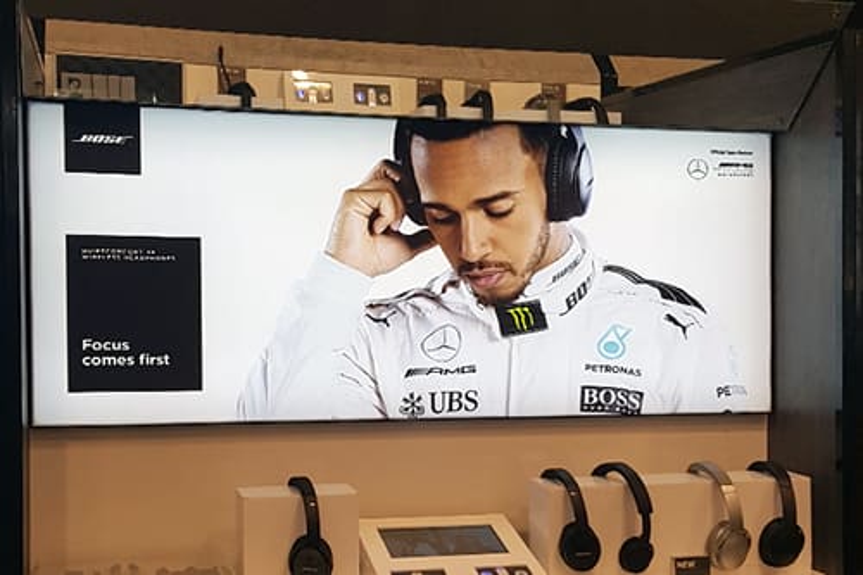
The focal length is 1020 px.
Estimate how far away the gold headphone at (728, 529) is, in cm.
185.5
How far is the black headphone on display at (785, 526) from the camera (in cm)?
189.1
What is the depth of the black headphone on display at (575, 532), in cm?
180.6
